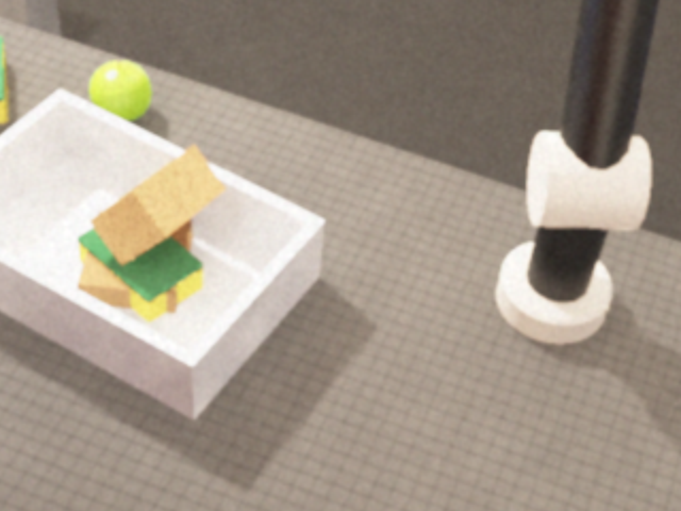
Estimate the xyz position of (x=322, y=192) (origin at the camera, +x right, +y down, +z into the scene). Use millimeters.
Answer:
(-18, -63, 1278)

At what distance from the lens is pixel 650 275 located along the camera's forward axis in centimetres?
123.4

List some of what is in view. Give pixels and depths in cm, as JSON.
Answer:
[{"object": "box", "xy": [158, 205], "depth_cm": 110.2}]

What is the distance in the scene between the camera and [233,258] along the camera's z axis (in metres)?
1.21

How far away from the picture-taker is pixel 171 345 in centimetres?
103.7

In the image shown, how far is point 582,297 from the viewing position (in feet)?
3.80

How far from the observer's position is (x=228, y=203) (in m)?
1.19

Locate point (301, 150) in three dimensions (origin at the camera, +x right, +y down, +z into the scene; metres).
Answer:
(-0.040, -0.108, 1.318)

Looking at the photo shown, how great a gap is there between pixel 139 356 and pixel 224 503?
5.60 inches

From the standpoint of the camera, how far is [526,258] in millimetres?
1189

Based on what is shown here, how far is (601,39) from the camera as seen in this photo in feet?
3.27

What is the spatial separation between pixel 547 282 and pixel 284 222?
0.803ft

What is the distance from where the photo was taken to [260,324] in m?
1.12
